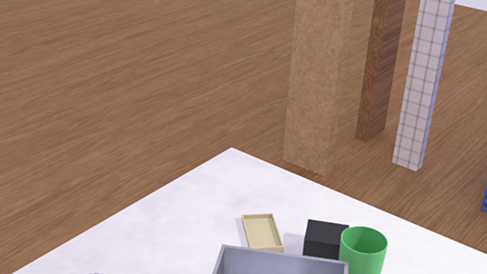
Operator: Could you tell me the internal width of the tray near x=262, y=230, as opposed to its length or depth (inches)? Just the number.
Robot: 2
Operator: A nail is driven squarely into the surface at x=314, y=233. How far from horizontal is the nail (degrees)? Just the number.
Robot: 90
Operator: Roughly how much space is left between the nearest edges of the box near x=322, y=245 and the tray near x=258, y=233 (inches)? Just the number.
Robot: 1
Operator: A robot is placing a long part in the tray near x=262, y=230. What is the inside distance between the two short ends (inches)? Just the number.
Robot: 3
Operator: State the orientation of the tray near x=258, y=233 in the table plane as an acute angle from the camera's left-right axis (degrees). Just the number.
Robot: 81
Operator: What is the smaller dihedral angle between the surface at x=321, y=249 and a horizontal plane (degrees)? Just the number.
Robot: 90
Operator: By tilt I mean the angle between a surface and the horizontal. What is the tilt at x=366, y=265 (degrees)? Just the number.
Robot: 87
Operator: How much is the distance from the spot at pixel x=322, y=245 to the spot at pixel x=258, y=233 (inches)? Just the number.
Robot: 5
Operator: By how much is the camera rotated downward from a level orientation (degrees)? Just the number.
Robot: 28
